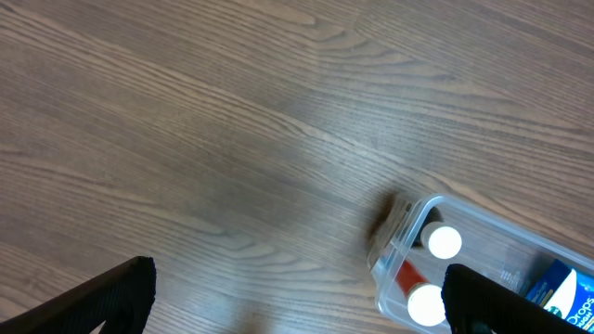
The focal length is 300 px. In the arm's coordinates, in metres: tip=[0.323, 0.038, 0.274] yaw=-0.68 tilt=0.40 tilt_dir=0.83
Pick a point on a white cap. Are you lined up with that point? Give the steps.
White cap: at (440, 236)
Spot straight below the gripper: (292, 182)
Gap right in the image ≈ 0.132 m
Gap up in the image ≈ -0.034 m
Image right, in the arm's axes = (cos(yaw), sin(yaw)) = (cos(-0.68), sin(-0.68)) = (0.778, -0.629)
Image up, in the arm's axes = (-sin(yaw), cos(yaw)) = (0.629, 0.778)
Move = gap right · image right + gap up · image up = 0.132 · (0.778, -0.629) + (-0.034) · (0.629, 0.778) = (0.081, -0.109) m
Target = tip + move = (0.323, 0.038) + (0.081, -0.109) = (0.404, -0.071) m
Length of the move = √(0.081² + (-0.109)²) = 0.136 m
Lined up (within 0.02 m)? 0.136 ≥ 0.02, so no
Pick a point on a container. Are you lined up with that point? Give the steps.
Container: at (506, 253)
Spot straight below the gripper: (292, 182)
Gap right in the image ≈ 0.278 m
Gap up in the image ≈ -0.089 m
Image right, in the arm's axes = (cos(yaw), sin(yaw)) = (cos(-0.68), sin(-0.68)) = (0.778, -0.629)
Image up, in the arm's axes = (-sin(yaw), cos(yaw)) = (0.629, 0.778)
Move = gap right · image right + gap up · image up = 0.278 · (0.778, -0.629) + (-0.089) · (0.629, 0.778) = (0.160, -0.244) m
Target = tip + move = (0.323, 0.038) + (0.160, -0.244) = (0.483, -0.206) m
Length of the move = √(0.160² + (-0.244)²) = 0.292 m
Lined up (within 0.02 m)? 0.292 ≥ 0.02, so no
